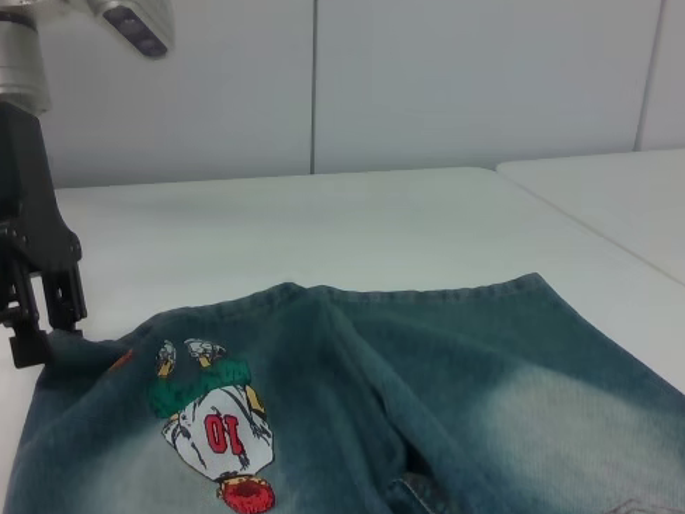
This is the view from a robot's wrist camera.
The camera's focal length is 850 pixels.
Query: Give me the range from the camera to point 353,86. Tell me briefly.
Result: 872 mm from the camera.
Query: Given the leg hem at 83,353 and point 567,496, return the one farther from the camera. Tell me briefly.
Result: The leg hem at 83,353 sits farther back.
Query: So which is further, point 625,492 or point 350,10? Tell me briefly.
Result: Point 350,10.
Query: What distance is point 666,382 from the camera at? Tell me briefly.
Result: Estimated at 515 mm.
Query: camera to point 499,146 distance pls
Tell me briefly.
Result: Point 499,146 sits about 949 mm away.
